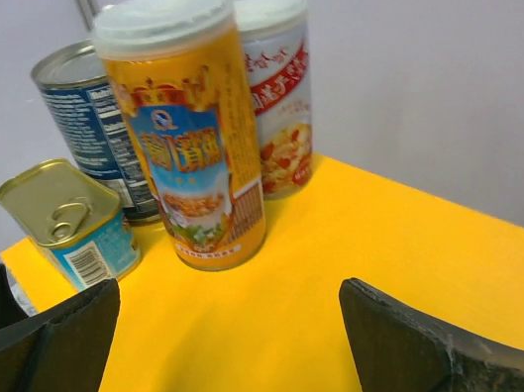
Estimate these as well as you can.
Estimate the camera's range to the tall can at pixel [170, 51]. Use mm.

That's 154mm.

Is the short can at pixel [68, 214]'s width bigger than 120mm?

Nope

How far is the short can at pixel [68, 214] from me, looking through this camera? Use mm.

Approximately 235mm.

